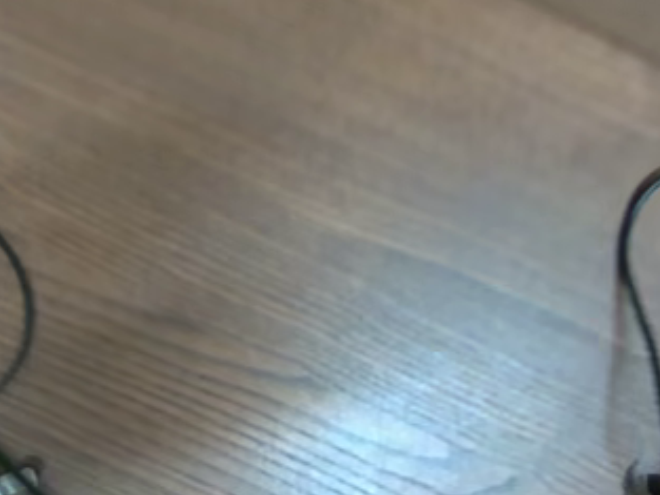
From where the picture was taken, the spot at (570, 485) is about 37.0 centimeters away.
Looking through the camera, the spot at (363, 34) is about 40.0 centimeters away.
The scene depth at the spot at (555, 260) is 39.0 centimeters.
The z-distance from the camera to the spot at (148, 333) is 35.7 centimeters.
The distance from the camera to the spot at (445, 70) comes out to 40.2 centimeters.
